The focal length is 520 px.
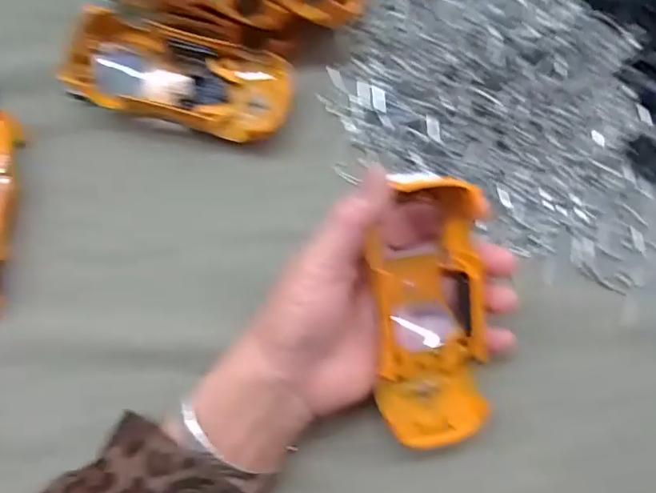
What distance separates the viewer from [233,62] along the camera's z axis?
12.77 inches

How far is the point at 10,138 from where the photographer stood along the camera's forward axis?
315 mm

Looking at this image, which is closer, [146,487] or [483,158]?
[146,487]

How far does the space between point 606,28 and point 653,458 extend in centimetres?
25.2

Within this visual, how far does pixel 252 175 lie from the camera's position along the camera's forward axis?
332 millimetres

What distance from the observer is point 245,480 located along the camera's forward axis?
0.244 meters

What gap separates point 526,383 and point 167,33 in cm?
28.7

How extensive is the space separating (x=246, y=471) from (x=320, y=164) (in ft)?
0.583

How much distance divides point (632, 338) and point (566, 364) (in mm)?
43

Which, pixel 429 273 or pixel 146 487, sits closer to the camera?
pixel 146 487

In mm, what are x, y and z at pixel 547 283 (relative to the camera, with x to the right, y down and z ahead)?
(125, 21, 298)

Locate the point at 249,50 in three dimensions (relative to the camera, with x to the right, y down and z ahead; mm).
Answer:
(-47, -118, 316)

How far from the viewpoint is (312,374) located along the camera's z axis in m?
0.243

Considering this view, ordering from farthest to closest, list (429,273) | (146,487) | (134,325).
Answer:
(134,325), (429,273), (146,487)

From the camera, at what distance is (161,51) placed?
0.328m

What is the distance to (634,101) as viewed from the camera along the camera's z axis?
0.319 m

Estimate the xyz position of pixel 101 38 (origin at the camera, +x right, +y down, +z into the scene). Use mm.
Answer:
(-138, -127, 320)

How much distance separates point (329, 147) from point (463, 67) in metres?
0.091

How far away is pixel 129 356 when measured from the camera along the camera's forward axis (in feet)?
0.983

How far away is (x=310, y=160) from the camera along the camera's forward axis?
12.81 inches

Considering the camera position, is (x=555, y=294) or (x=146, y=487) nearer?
(x=146, y=487)

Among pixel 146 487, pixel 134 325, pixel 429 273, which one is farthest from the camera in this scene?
pixel 134 325

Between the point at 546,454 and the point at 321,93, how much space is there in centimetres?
24.3
